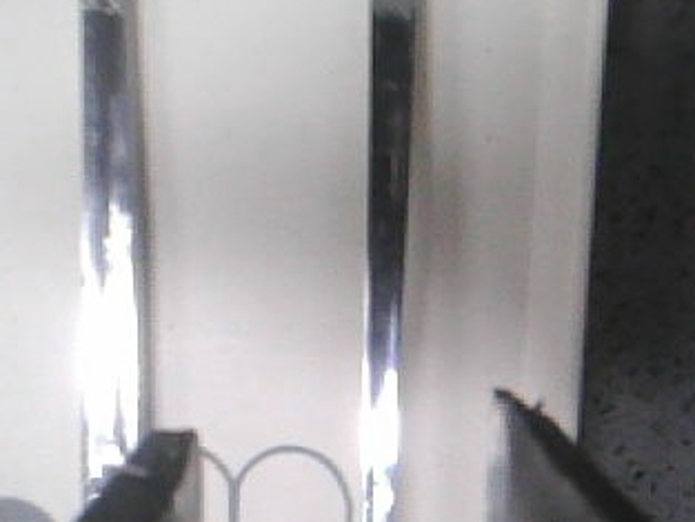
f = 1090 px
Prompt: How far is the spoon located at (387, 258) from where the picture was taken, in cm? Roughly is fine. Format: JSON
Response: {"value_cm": 20}

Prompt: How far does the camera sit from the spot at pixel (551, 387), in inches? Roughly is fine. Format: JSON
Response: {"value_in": 8}

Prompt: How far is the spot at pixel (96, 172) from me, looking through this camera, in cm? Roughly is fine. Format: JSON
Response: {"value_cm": 20}

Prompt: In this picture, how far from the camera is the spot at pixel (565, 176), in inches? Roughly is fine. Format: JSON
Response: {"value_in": 8}

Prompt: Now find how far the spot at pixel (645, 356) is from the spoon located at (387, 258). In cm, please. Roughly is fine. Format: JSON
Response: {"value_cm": 5}

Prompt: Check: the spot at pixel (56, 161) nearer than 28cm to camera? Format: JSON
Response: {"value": true}

